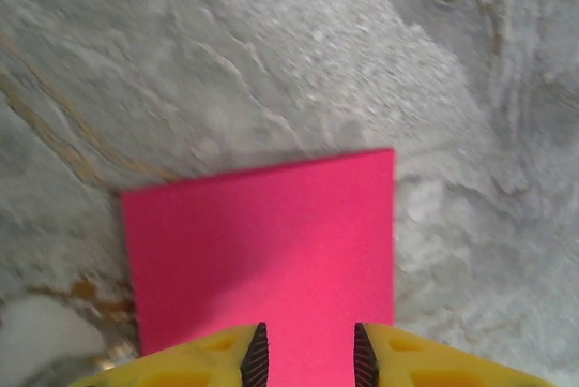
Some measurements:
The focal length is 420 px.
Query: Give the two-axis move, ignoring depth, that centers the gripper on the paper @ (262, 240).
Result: Left: 13 millimeters, up: 9 millimeters
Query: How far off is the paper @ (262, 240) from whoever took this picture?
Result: 115 millimeters
